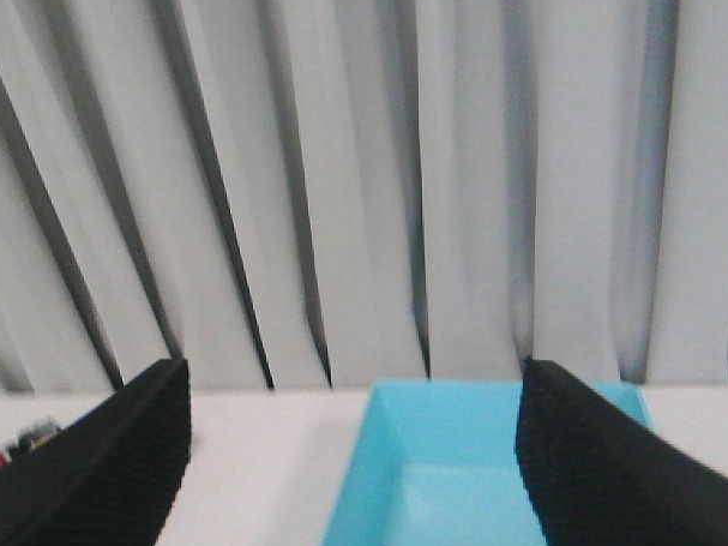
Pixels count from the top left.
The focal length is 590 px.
The spot at (577,311) has a depth from the camera of 65.0 centimeters.
The depth of the spot at (209,335) is 74.4 centimeters.
The direct distance between the spot at (560,177) and the spot at (380,49) works out to 21.3 centimeters.
Of the pair the spot at (359,478) and the spot at (251,81), the one farther out is the spot at (251,81).
Taking depth into account, the spot at (251,81) and the spot at (577,311) are 42.1 centimeters apart.
The real-world distance between the spot at (623,226) and the spot at (209,335) is approximately 49.4 centimeters.
Measured from the camera, the spot at (623,226) is 60.3 centimeters away.
